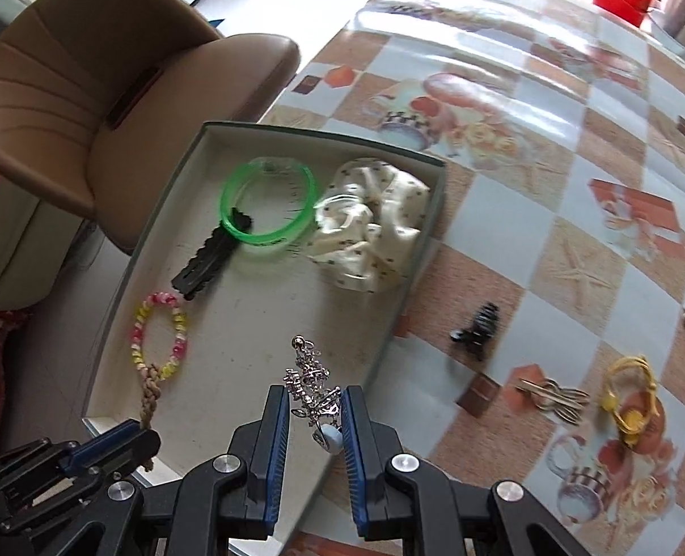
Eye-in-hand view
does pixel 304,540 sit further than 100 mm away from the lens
Yep

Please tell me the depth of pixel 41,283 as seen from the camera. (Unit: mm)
Approximately 978 mm

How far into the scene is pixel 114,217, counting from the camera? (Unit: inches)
Approximately 19.9 in

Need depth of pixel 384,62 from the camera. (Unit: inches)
Approximately 11.3 in

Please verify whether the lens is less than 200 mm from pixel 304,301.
Nope

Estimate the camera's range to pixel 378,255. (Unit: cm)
Approximately 19.2 cm

